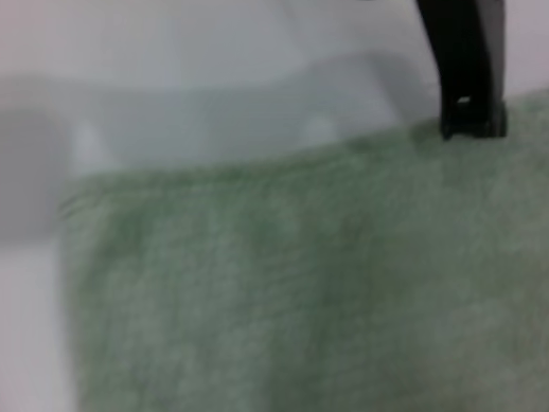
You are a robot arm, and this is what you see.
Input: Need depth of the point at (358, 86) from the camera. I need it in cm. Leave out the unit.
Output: 41.7
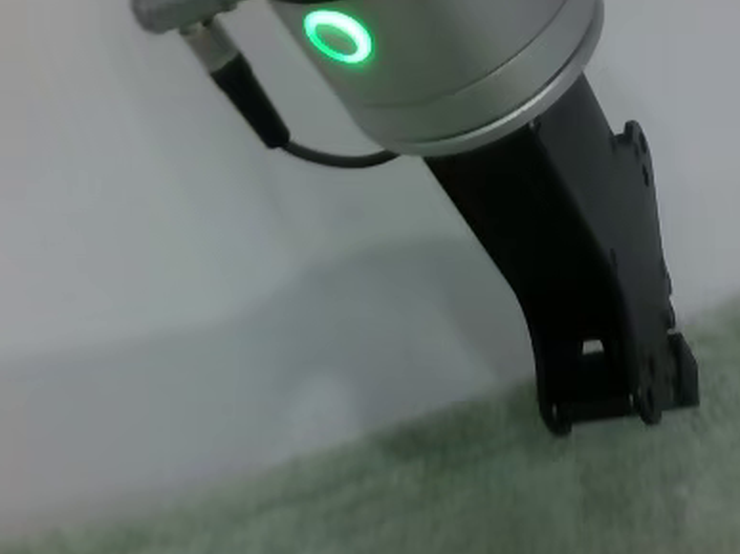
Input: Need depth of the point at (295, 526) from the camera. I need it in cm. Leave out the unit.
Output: 31.3
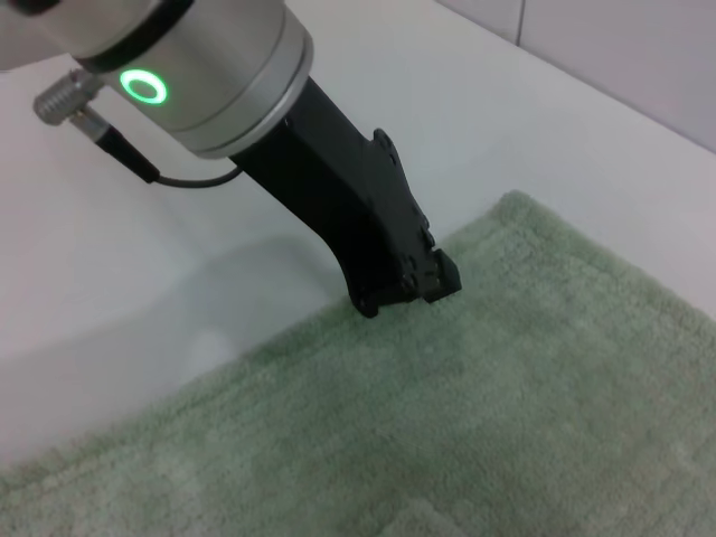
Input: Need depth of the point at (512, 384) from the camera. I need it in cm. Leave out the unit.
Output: 31.3
